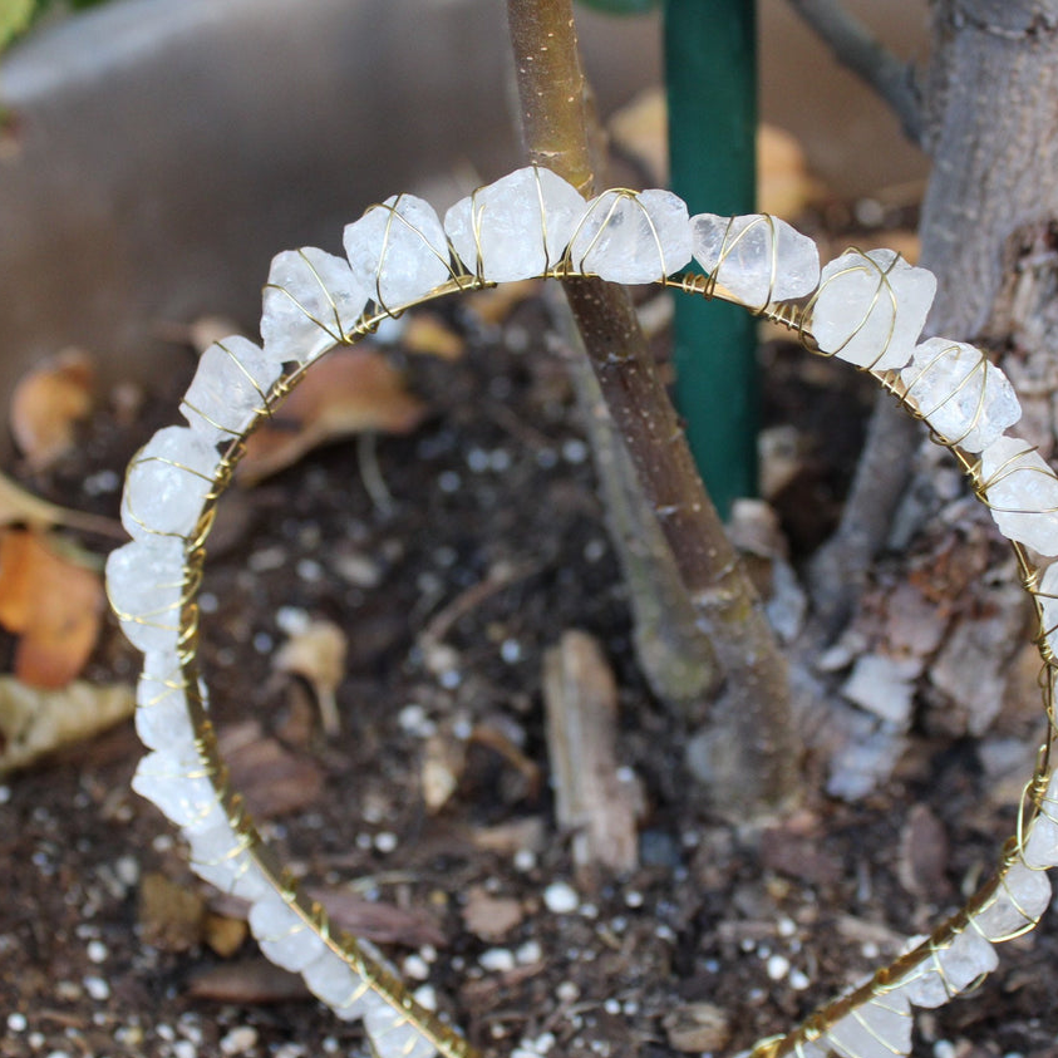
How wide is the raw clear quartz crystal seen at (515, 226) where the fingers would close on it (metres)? 0.020 m.
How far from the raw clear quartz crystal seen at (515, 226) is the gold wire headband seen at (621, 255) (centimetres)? 1.6 cm.
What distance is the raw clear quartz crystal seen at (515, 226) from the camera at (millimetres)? 316 mm.
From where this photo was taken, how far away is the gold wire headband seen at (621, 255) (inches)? 12.5 in.
